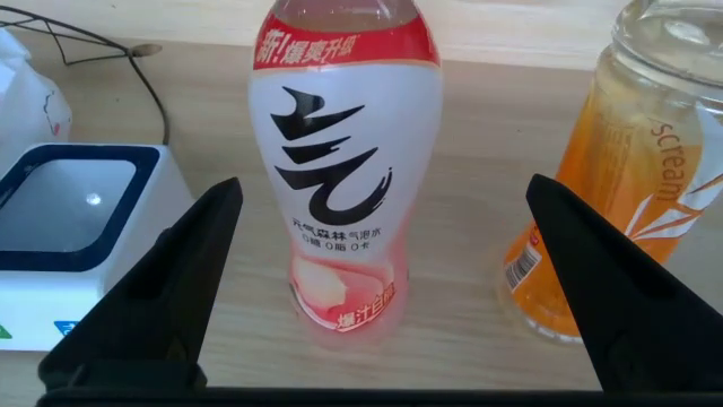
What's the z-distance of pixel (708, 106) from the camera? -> Close to 0.115 meters.
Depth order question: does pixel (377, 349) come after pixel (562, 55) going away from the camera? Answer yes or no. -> no
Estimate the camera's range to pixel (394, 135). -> It's about 0.102 meters away.
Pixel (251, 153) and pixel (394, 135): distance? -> My estimate is 0.278 meters.
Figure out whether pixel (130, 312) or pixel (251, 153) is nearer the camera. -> Pixel (130, 312) is closer.
